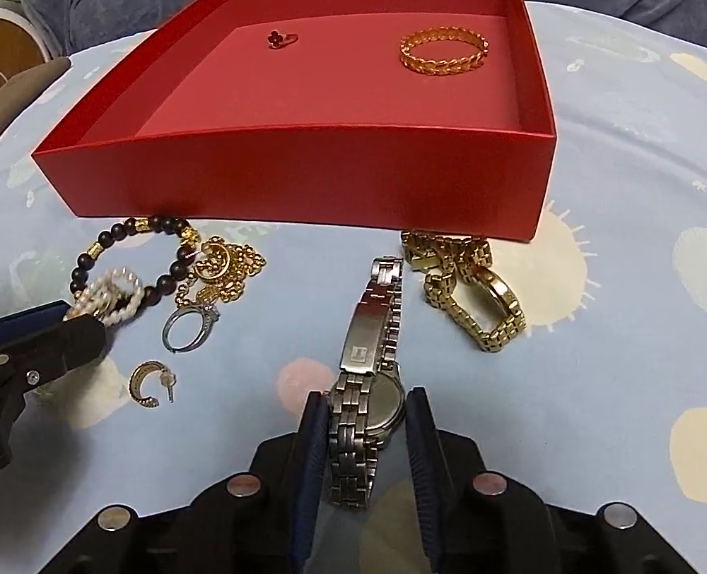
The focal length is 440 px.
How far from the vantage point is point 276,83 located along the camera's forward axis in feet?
0.838

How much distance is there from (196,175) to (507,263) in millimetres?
127

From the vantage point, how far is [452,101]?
0.709 feet

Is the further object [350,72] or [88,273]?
[350,72]

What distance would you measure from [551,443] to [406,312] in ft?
0.213

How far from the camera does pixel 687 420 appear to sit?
107mm

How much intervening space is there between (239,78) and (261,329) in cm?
20.3

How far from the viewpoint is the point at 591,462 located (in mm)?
108

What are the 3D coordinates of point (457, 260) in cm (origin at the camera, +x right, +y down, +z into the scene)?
(3.6, -0.9, 14.8)

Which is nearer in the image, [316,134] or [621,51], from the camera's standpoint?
[316,134]

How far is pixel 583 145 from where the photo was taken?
0.184m

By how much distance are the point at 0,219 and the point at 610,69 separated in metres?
0.434

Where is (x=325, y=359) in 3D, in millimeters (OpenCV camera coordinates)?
(-9, 24, 143)

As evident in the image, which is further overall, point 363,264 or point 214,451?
point 363,264

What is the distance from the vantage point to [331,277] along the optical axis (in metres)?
0.162

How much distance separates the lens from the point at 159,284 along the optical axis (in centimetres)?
17.0

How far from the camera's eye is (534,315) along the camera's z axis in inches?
5.50

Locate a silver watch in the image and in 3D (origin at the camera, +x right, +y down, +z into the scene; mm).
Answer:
[365,347], at (4, 19, 132)
